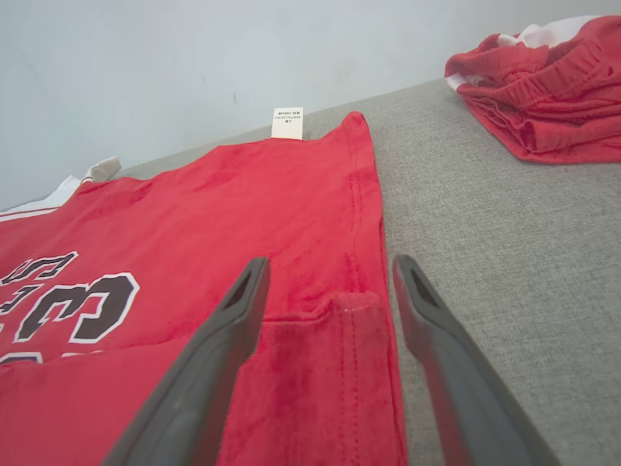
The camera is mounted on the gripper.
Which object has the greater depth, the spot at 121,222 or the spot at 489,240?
The spot at 121,222.
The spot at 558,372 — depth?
About 99 millimeters.
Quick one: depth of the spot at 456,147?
About 211 millimeters.
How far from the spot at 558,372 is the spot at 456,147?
About 155 millimeters.
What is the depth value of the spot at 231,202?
About 245 millimeters.
